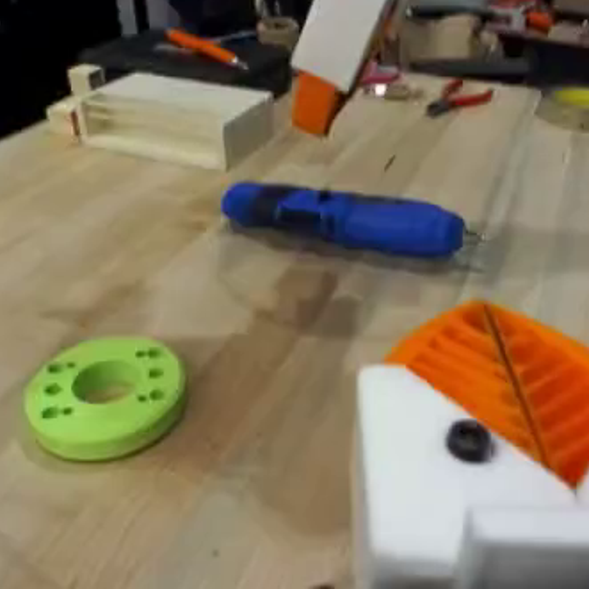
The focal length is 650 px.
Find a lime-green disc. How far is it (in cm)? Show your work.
Pixel: (107, 390)
Endpoints: (25, 399), (184, 399)
Span in pixels = 184 - 25 = 159 px
Actual span ≈ 8.7 cm
Distance from the camera = focal length × actual span / span in pixels = 650 × 8.7 / 159 = 35.6 cm
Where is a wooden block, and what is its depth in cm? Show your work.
Pixel: (178, 120)
Endpoints: (81, 106), (271, 135)
Span in pixels = √((271 - 81)² + (135 - 106)²) = 192 px
Actual span ≈ 21.1 cm
Distance from the camera = focal length × actual span / span in pixels = 650 × 21.1 / 192 = 71.4 cm
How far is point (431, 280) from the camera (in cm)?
50.8
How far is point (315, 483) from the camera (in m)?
0.34
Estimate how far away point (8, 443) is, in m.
0.36
